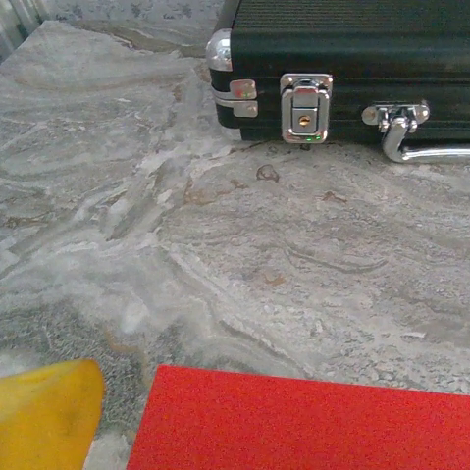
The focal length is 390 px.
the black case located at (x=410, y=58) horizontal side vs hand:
Right.
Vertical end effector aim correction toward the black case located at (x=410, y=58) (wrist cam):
Up.
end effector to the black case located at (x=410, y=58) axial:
141 millimetres.
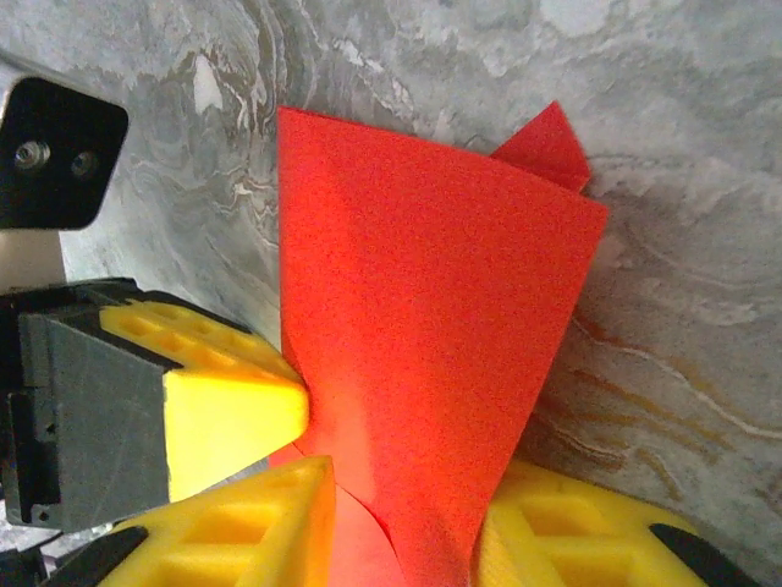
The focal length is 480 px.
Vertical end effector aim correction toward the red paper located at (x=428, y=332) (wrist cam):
Up.
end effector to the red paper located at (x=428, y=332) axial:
11 millimetres.
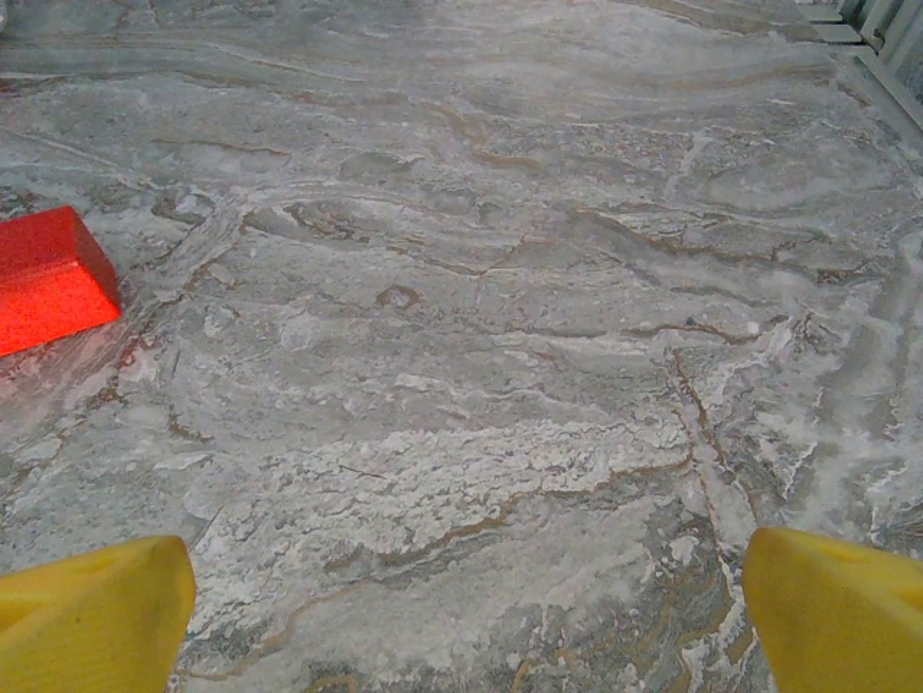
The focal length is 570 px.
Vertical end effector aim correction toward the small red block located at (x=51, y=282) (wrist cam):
Up.
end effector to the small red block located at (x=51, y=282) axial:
96 millimetres.
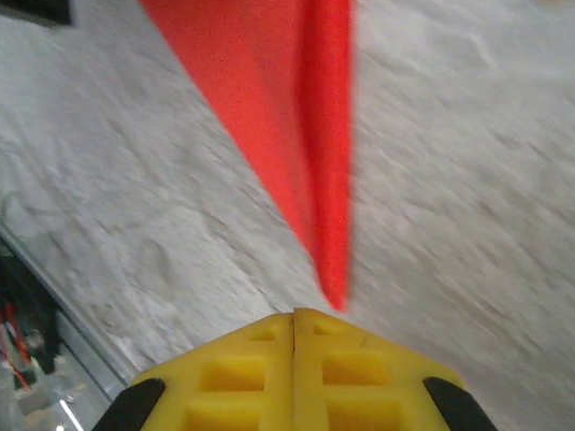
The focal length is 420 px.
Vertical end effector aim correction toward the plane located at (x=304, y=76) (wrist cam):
Up.
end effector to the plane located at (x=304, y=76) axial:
40 millimetres.
